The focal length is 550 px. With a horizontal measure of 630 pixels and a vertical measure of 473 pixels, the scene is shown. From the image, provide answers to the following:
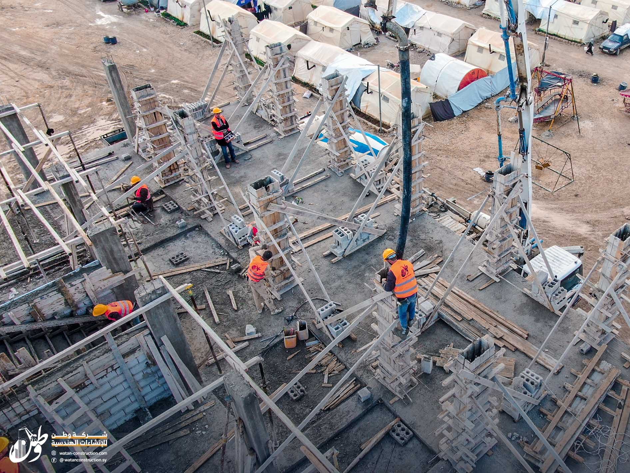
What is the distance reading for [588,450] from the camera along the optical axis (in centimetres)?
1235

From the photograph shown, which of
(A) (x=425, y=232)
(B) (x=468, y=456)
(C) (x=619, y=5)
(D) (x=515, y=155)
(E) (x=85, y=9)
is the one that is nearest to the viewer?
(B) (x=468, y=456)

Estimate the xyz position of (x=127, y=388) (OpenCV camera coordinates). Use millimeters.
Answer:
(-4701, 3808, 13842)

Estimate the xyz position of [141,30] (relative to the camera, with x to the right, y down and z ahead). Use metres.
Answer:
(-13.12, -15.60, 41.90)

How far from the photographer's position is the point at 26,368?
13.4 metres

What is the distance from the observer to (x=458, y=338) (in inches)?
606

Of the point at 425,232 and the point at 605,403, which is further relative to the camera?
the point at 425,232

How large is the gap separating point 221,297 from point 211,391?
3.99 m

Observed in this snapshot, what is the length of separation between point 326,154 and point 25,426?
15.2m

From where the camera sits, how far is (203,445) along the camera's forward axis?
523 inches

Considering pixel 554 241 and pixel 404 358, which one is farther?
pixel 554 241

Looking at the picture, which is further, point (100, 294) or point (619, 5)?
point (619, 5)

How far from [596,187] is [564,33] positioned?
1660 centimetres

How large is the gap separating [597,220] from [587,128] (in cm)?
776

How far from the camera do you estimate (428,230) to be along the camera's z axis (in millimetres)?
18970

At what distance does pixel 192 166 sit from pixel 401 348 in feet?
34.8

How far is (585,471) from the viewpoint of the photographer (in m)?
12.1

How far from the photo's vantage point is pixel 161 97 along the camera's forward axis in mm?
33216

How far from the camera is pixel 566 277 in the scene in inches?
644

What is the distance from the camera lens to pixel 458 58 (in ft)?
116

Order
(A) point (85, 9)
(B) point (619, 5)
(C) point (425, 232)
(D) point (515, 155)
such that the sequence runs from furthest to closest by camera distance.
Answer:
(A) point (85, 9), (B) point (619, 5), (C) point (425, 232), (D) point (515, 155)

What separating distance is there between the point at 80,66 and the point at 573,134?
3101cm

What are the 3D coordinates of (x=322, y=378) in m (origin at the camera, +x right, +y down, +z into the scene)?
(0.20, 3.78, 14.77)
